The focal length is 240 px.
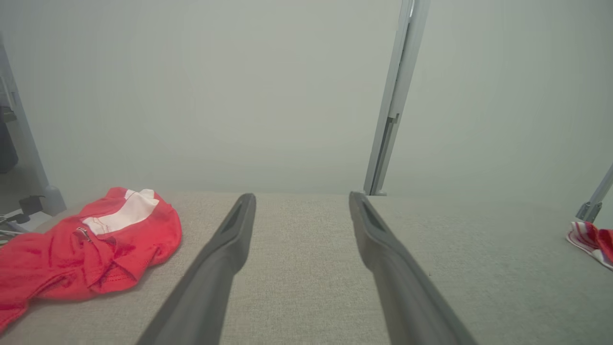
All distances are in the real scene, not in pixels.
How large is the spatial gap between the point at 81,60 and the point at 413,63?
864 millimetres

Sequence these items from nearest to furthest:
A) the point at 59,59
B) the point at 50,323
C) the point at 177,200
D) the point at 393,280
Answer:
1. the point at 393,280
2. the point at 50,323
3. the point at 177,200
4. the point at 59,59

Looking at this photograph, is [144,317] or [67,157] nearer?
[144,317]

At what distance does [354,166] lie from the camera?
768mm

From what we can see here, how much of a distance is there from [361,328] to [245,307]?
110mm

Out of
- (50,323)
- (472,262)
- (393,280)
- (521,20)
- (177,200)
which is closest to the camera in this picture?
(393,280)

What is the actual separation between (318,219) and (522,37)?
0.811 meters

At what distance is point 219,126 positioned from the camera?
666 mm

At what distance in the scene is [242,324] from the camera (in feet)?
0.692

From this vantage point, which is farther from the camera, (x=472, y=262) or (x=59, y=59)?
(x=59, y=59)

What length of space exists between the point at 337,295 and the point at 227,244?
0.207 meters

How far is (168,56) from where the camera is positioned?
0.579 metres

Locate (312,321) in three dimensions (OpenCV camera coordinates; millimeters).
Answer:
(7, 142, 219)

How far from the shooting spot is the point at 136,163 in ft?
2.206

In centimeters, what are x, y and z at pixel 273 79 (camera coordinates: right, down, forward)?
(-8.6, -23.7, 63.8)

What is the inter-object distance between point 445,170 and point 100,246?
0.901 meters

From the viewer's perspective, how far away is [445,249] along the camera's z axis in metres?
0.331

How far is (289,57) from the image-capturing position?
622 millimetres

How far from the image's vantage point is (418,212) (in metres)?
0.433

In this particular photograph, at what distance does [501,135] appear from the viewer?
76.7 centimetres

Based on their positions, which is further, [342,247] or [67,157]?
[67,157]

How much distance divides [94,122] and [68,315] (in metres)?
0.596

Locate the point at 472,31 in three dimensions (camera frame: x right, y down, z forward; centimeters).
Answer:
(46.8, -38.4, 64.4)
